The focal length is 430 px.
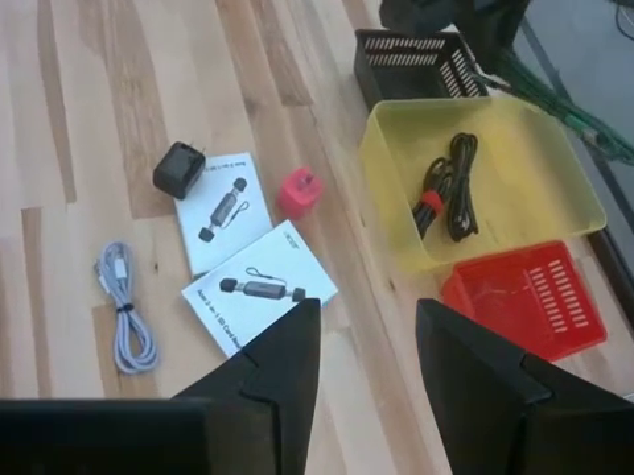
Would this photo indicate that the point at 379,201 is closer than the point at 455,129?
Yes

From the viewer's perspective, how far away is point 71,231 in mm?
385

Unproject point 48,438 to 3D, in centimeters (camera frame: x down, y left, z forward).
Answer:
(1.7, 2.3, 3.7)

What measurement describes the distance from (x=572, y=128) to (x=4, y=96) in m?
0.512

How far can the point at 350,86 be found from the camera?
1.770 ft

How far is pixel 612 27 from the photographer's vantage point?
2.501 m

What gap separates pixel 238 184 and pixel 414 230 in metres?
0.177

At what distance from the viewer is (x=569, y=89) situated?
85.03 inches

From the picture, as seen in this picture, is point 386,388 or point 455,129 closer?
point 386,388

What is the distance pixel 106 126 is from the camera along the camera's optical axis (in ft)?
1.419

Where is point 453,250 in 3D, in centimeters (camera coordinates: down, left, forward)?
(1.4, -15.6, 48.6)

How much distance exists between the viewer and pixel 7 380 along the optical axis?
0.332m

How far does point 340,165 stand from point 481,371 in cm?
43.3

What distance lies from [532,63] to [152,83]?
2.246 meters

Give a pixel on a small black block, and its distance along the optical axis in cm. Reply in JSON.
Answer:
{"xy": [180, 168], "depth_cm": 38.3}

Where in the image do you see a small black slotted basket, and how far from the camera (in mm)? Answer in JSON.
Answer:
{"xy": [415, 62], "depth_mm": 567}

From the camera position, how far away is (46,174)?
1.309 feet

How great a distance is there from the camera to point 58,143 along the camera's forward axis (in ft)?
1.355

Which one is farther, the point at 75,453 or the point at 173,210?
the point at 173,210
